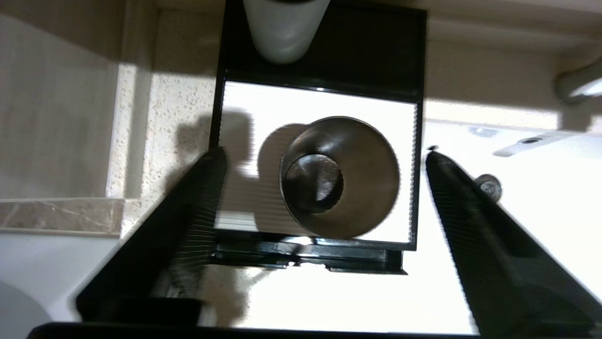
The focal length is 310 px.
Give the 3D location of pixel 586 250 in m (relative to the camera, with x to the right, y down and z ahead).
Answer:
(0.513, 0.137, 0.550)

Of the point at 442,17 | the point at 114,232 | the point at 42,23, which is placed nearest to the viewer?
the point at 42,23

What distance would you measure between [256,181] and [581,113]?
0.450m

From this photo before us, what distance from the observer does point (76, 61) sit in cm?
24.4

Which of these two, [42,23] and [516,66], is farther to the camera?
[516,66]

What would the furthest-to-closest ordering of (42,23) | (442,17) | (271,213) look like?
(442,17) > (271,213) > (42,23)

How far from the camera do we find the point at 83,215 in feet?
1.882

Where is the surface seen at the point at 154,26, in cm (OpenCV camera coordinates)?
(-17.4, -17.4, 35.7)

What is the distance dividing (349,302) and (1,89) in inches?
14.10

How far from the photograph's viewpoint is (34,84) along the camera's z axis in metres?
0.201

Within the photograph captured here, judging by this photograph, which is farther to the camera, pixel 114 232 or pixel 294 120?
pixel 114 232

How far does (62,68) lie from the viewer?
228mm

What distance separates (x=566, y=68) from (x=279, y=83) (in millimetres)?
397

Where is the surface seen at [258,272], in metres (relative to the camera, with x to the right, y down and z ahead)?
(-0.051, 0.114, 0.352)

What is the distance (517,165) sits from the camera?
553mm

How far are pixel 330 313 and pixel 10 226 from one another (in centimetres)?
60.0

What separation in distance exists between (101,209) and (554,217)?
33.16 inches

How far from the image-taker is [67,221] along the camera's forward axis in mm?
568

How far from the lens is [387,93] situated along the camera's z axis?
31.8 cm

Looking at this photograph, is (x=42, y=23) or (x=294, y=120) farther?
(x=294, y=120)

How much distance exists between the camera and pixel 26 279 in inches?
20.88

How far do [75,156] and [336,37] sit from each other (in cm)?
26.5

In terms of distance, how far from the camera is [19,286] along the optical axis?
0.529 metres
